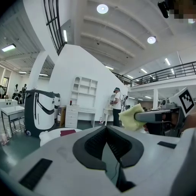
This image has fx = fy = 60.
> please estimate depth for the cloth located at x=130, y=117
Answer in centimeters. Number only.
16.0
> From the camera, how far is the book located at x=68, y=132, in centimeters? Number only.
49.8
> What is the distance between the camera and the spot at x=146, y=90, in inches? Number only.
144.8
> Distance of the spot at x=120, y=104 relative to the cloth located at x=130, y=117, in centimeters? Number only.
181.6
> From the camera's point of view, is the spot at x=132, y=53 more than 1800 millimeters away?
Yes
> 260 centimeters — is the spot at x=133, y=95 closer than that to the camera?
No
